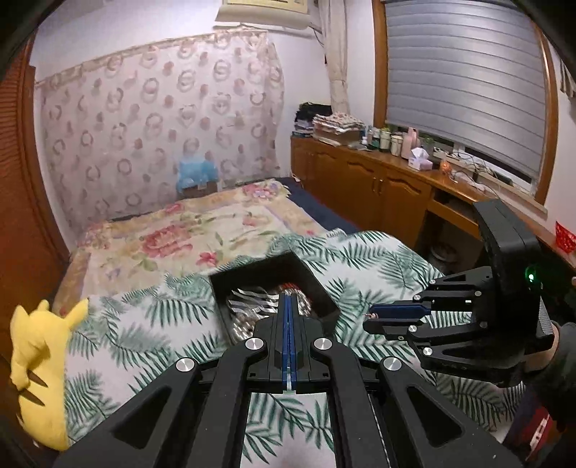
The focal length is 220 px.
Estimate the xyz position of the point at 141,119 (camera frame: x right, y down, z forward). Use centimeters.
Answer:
(-121.3, -104.0, 132.0)

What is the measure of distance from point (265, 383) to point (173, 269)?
855 millimetres

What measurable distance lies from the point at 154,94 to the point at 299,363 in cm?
207.3

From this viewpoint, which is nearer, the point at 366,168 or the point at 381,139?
the point at 366,168

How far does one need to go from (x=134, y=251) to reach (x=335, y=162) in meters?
1.556

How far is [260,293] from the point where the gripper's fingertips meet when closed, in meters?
0.187

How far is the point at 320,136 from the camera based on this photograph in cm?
176.5

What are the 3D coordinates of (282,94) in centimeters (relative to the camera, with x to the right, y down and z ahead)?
(-4.9, -146.1, 178.6)

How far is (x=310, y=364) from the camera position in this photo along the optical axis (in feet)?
0.241

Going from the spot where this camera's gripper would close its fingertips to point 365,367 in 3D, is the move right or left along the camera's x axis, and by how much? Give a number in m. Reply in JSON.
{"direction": "right", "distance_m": 0.031}

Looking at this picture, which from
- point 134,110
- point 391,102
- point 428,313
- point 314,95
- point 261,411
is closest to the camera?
point 428,313

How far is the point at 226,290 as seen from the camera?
0.985 feet

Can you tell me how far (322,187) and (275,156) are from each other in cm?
60.3

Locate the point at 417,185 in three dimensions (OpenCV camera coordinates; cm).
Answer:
(76.8, -35.6, 112.2)

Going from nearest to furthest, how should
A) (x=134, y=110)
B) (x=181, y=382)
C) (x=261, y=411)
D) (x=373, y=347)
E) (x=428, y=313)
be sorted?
(x=181, y=382) → (x=428, y=313) → (x=261, y=411) → (x=373, y=347) → (x=134, y=110)

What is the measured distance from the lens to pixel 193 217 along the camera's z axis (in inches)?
44.54

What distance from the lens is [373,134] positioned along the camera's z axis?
161.4cm

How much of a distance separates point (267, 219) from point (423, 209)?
2.991 ft

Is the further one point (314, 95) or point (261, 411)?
point (314, 95)

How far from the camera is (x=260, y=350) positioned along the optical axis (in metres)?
0.078

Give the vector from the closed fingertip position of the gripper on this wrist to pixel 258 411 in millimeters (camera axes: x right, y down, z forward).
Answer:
(-32, 147, 60)

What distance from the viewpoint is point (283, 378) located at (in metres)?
0.069

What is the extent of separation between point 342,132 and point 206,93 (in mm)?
1208

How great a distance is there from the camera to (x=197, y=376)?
6.5 centimetres

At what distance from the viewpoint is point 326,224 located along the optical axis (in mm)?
1082

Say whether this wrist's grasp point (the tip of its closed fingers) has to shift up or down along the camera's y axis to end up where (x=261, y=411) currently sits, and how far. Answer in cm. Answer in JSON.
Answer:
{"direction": "down", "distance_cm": 14.7}

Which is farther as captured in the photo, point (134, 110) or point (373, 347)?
point (134, 110)
